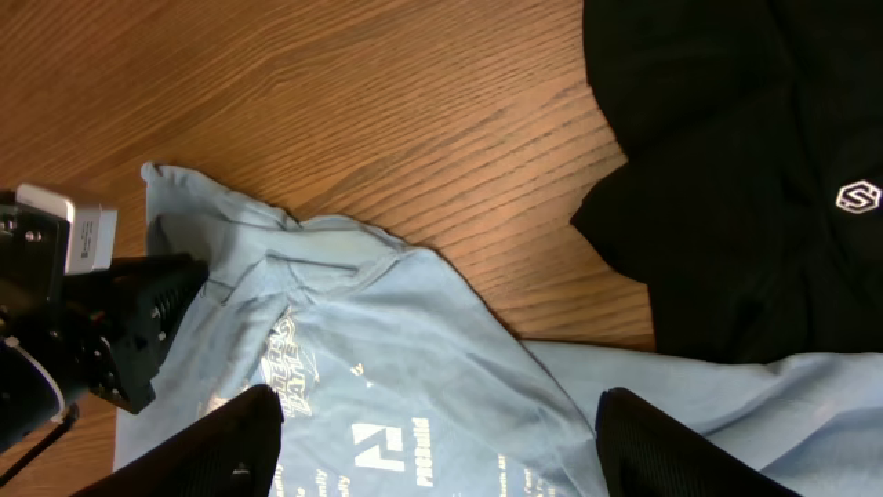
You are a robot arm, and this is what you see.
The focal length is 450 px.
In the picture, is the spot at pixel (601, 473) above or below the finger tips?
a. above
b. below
b. below
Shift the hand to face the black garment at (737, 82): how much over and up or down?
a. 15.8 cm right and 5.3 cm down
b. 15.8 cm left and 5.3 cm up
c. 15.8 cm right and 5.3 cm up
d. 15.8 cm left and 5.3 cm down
c. 15.8 cm right and 5.3 cm up
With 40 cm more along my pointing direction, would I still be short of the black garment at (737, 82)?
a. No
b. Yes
a. No
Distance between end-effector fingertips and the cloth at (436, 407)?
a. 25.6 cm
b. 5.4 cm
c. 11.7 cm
a. 25.6 cm
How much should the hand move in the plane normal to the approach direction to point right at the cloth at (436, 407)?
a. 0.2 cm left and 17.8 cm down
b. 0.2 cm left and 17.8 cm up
a. 0.2 cm left and 17.8 cm down
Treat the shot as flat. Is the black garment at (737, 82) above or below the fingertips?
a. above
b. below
a. above
